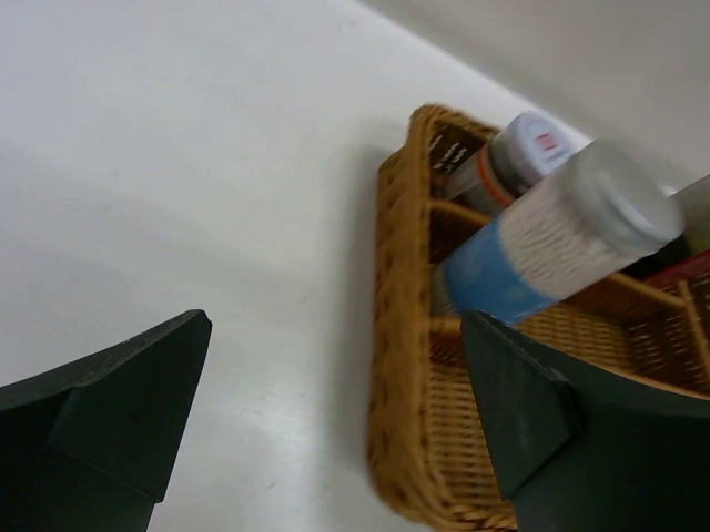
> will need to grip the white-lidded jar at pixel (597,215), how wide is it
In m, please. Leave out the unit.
0.05
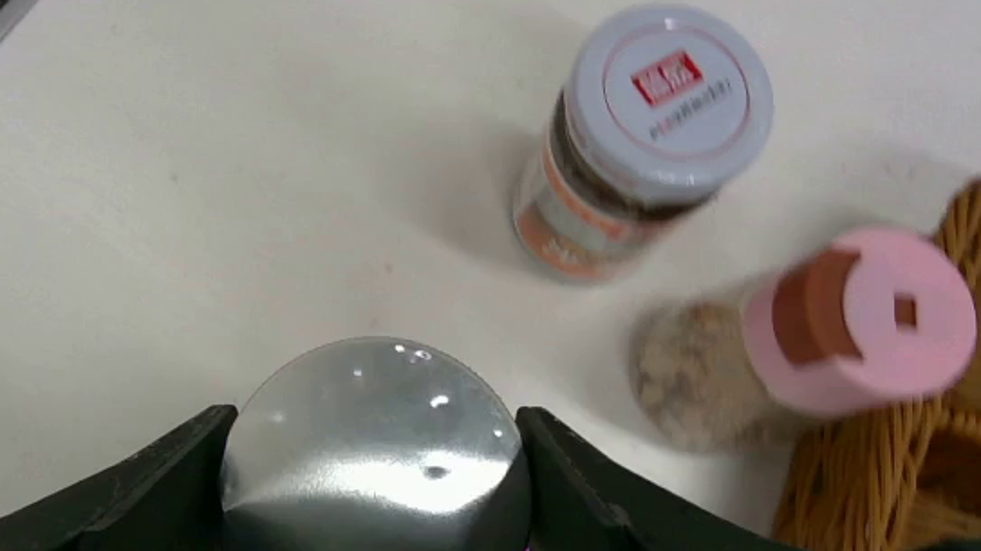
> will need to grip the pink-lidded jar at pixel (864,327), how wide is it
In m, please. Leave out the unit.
0.05
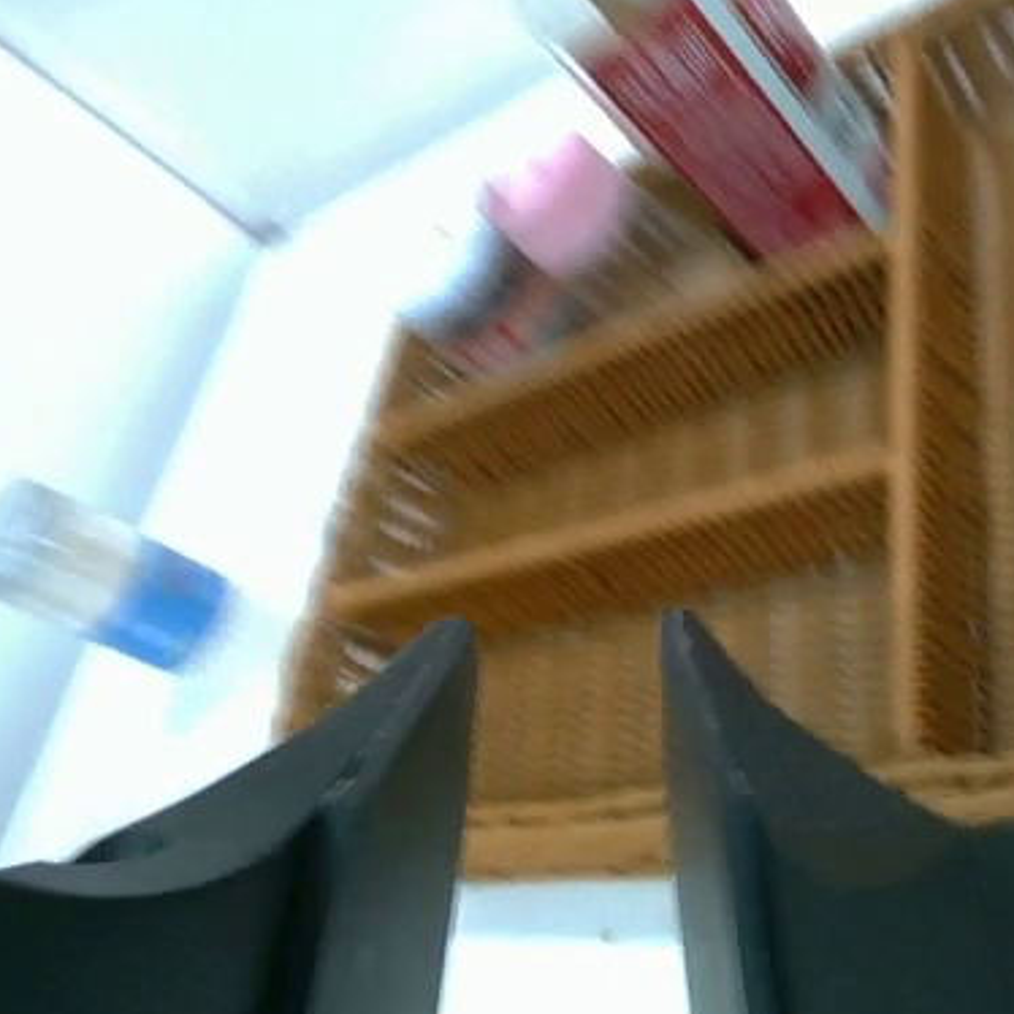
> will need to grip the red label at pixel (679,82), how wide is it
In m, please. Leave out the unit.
0.03
